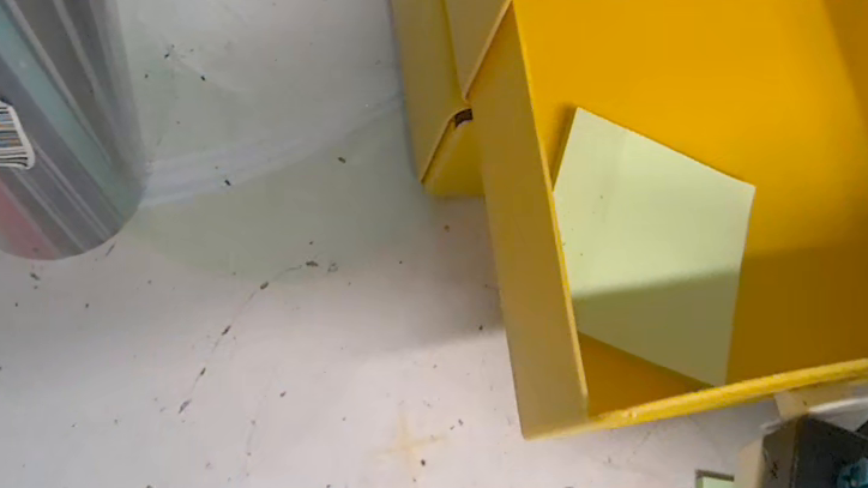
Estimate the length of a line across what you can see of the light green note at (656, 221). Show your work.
Physical span ≈ 7.5 cm
Endpoints: (620, 349), (676, 152)
Span in the image = √((676 − 620)² + (349 − 152)²) = 205 px
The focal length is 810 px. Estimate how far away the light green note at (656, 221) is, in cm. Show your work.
Depth = focal length × physical span ÷ span in the image = 810 × 7.5 ÷ 205 = 29.6 cm
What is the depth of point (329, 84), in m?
0.379
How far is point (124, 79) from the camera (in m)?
0.274
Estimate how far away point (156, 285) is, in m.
0.320
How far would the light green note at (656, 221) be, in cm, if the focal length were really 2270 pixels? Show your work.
Depth = focal length × physical span ÷ span in the image = 2270 × 7.5 ÷ 205 = 83.0 cm
